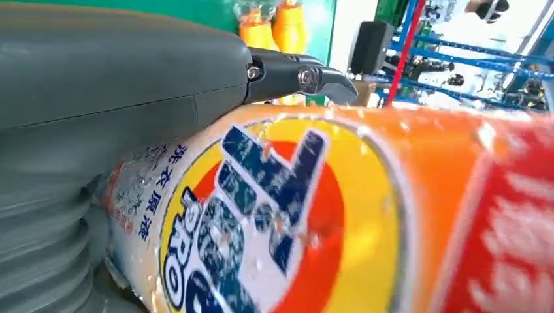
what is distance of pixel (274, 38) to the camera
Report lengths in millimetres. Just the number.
493
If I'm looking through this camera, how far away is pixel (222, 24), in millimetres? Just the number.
396
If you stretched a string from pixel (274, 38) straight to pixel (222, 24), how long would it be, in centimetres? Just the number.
12.3
